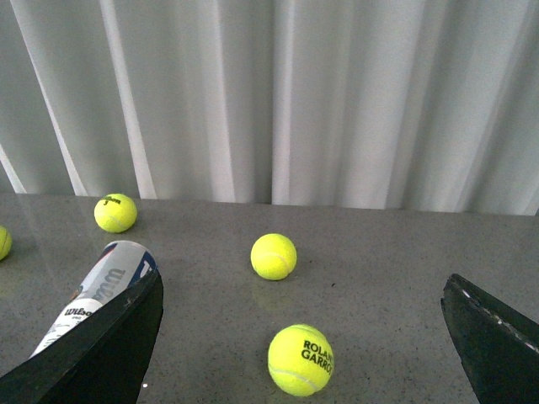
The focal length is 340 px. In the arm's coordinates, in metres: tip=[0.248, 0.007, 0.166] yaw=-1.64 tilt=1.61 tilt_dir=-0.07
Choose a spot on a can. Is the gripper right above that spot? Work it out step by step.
Can: pixel (98, 289)
Going straight down, the gripper lands: below the image
Error right in the image ~ -0.183 m
Error up in the image ~ 0.176 m
Image right, in the arm's axes = (cos(yaw), sin(yaw)) = (cos(-1.64), sin(-1.64)) = (-0.069, -0.998)
Image up, in the arm's axes = (-sin(yaw), cos(yaw)) = (0.998, -0.069)
Move = error right * image right + error up * image up = -0.183 * (-0.069, -0.998) + 0.176 * (0.998, -0.069) = (0.188, 0.170) m
New position = tip + move = (0.248, 0.007) + (0.188, 0.170) = (0.436, 0.177) m
Length of the move = sqrt(0.188**2 + 0.170**2) = 0.253 m
Lined up (within 0.02 m)? 0.253 >= 0.02, so no
